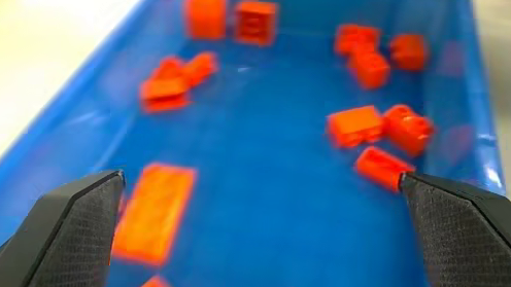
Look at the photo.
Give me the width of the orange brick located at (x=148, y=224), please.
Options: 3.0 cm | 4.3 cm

3.0 cm

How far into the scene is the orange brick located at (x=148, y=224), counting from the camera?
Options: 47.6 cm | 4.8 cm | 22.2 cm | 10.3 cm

22.2 cm

